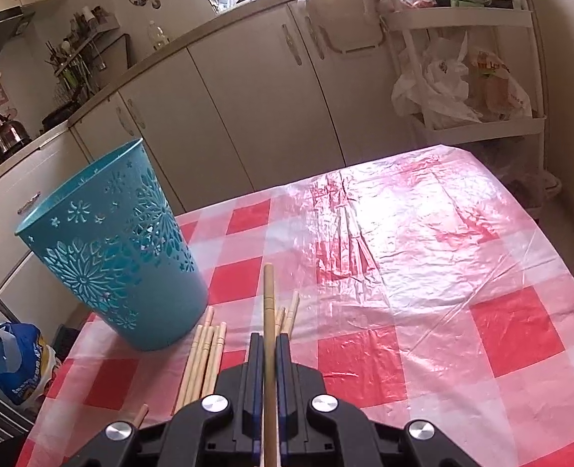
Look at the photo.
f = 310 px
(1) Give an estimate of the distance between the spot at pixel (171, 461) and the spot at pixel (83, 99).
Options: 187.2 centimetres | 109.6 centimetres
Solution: 187.2 centimetres
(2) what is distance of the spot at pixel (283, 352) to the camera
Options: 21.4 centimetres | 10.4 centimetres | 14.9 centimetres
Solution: 10.4 centimetres
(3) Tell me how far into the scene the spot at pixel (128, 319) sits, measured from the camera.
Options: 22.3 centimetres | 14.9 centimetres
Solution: 22.3 centimetres
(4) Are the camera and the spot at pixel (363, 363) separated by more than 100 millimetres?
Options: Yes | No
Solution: Yes
